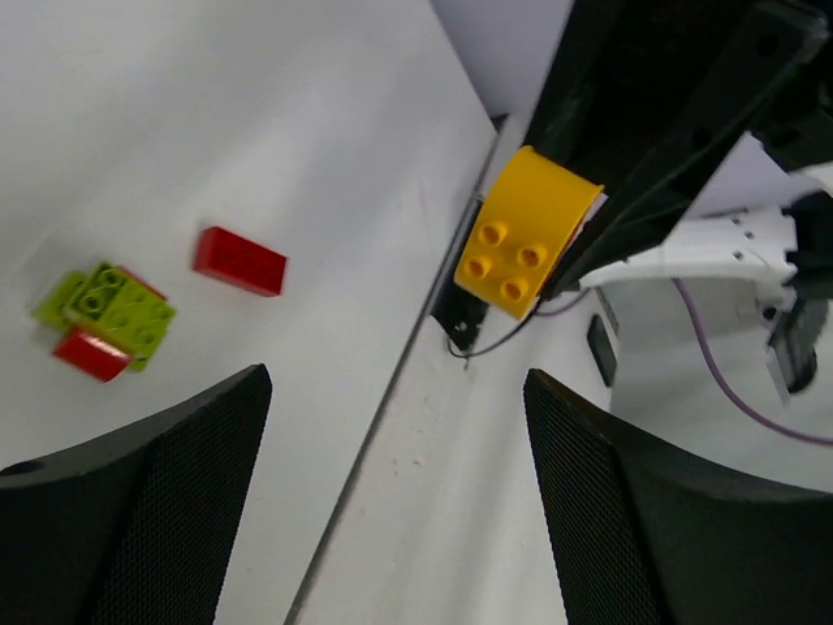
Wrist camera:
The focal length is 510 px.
fingertips to the lime green lego at pixel <113, 306> along approach axis: 9 cm
TCP advance needed to reach the lime green brick at pixel <47, 313>: 9 cm
fingertip-to-lime green lego at pixel <113, 306> lateral offset: 15 cm to the left
the lime green brick at pixel <47, 313> lateral offset from the jaws: 20 cm to the left
